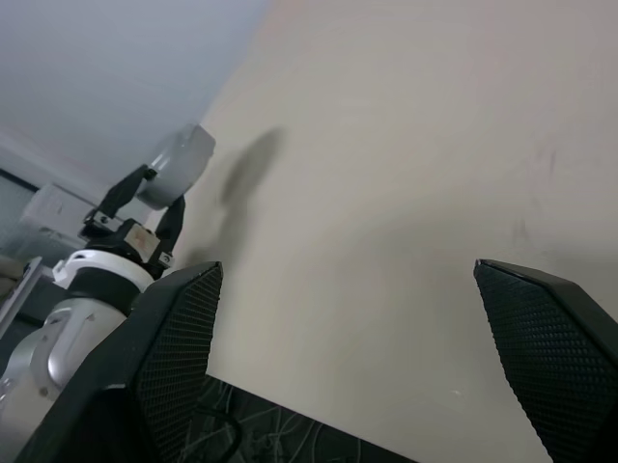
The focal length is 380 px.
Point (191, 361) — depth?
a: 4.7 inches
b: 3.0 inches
b: 3.0 inches
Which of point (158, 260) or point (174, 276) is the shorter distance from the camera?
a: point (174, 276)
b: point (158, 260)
a: point (174, 276)
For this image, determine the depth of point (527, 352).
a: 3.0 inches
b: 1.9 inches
a: 3.0 inches
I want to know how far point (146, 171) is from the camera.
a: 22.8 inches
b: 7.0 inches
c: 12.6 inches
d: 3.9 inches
c: 12.6 inches
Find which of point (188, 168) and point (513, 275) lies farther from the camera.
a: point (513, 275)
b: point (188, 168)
b: point (188, 168)
